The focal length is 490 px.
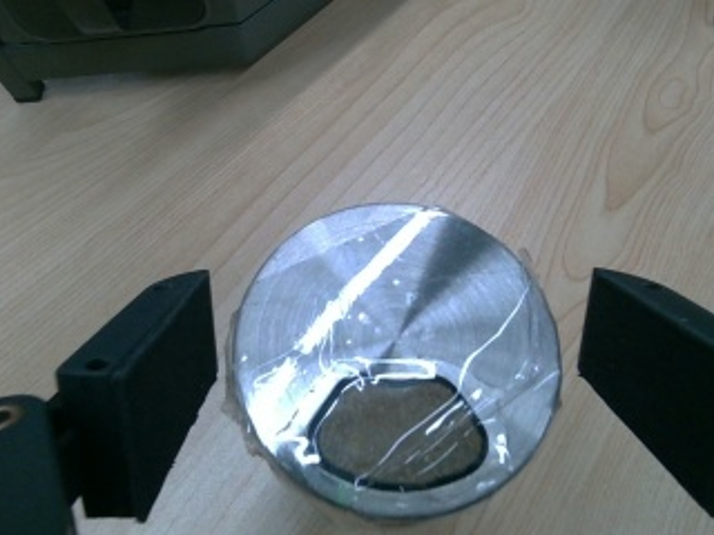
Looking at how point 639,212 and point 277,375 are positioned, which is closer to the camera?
point 277,375

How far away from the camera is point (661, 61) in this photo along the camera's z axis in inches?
15.49

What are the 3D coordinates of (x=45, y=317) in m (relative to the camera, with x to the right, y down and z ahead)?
(-0.175, 0.028, 0.267)

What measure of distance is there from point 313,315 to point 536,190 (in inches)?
10.29

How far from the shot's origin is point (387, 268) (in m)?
0.11

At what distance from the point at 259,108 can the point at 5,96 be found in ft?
0.61

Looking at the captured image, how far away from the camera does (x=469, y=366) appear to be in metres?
0.10

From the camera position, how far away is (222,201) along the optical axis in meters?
0.31

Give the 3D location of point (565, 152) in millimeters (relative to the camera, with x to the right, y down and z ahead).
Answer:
(145, -80, 341)

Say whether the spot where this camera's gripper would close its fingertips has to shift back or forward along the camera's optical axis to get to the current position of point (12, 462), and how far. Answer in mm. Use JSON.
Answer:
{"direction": "back", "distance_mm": 62}

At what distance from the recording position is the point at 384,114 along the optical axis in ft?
1.16

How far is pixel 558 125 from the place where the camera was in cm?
35.3

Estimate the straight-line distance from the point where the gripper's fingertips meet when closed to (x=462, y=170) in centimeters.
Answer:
23.6

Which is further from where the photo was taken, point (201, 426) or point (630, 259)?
point (630, 259)

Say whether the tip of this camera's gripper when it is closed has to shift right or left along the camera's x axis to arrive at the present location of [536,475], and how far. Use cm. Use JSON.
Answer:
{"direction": "right", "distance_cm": 8.2}

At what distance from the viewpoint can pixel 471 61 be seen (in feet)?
1.26

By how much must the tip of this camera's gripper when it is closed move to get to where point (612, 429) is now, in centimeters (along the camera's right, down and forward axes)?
(12.5, 7.6, 13.8)

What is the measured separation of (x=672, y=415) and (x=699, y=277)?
268 millimetres

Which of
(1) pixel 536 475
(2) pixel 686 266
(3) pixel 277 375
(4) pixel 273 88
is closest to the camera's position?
(3) pixel 277 375

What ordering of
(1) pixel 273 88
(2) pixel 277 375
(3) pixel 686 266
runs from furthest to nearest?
(1) pixel 273 88
(3) pixel 686 266
(2) pixel 277 375

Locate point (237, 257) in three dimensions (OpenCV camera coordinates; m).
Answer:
(-0.072, -0.006, 0.291)

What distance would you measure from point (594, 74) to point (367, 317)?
372 mm

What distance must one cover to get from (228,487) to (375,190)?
194 millimetres

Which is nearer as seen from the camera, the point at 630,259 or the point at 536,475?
the point at 536,475

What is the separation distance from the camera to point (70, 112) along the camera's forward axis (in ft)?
1.12

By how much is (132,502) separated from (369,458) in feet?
0.13

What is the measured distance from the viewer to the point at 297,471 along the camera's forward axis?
0.287ft
